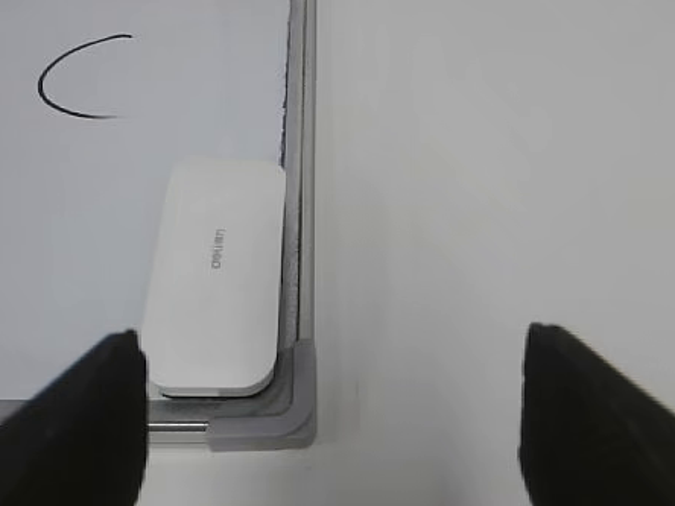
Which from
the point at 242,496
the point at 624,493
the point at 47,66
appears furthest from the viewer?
the point at 47,66

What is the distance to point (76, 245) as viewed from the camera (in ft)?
1.304

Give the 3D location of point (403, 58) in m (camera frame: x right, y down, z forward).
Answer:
(0.044, -0.131, 0.495)

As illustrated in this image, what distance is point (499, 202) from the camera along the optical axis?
0.426 metres

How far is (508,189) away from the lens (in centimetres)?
43.2

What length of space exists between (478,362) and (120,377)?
284 mm

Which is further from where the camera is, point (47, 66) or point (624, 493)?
point (47, 66)

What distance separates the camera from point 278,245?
1.235 ft

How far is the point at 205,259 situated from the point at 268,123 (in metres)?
0.114

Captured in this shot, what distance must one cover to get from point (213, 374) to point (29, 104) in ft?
0.770

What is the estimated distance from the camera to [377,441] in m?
0.345

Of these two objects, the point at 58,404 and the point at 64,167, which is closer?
the point at 58,404

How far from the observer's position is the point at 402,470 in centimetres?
33.8

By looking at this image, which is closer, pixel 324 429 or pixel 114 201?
pixel 324 429

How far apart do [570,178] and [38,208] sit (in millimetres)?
303

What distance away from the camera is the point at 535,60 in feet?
1.631

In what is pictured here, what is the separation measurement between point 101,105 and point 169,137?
0.052 metres

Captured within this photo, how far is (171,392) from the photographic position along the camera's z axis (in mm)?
329

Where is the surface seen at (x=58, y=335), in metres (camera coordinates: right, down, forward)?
(-0.136, 0.040, 0.367)

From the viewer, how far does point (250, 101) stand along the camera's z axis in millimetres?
462

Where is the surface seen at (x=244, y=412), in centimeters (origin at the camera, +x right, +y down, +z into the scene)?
(-4.2, 7.2, 34.0)

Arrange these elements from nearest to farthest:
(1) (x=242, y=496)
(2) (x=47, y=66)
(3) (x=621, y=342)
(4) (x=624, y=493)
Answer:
(4) (x=624, y=493)
(1) (x=242, y=496)
(3) (x=621, y=342)
(2) (x=47, y=66)

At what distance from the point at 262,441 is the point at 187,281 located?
0.085 meters
